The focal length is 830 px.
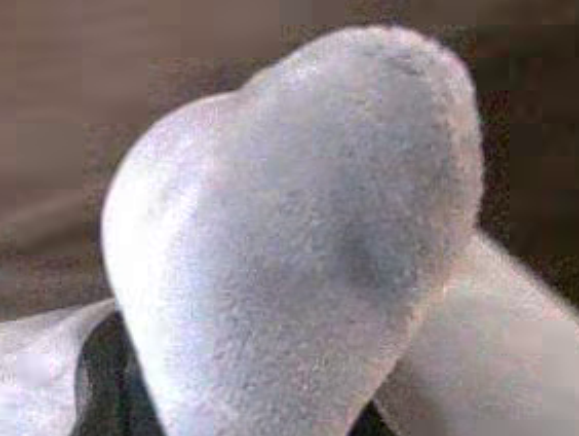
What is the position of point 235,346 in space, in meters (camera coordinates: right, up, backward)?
(-0.004, -0.010, -0.064)

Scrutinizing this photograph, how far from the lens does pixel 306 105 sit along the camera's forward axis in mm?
67

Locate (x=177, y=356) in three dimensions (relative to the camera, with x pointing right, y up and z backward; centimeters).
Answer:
(-0.9, -1.1, -6.5)

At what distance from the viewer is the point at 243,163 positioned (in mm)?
67

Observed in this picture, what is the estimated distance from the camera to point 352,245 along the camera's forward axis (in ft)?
0.215

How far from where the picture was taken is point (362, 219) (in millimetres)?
65

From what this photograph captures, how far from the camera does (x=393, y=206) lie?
6.5cm

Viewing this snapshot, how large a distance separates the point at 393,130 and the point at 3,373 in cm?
8.5

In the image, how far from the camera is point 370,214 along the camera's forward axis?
0.214 ft

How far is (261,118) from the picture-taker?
6.8 cm

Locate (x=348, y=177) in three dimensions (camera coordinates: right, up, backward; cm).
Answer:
(0.4, 0.3, -6.5)

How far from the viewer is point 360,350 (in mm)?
66

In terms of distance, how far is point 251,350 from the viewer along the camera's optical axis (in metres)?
0.064
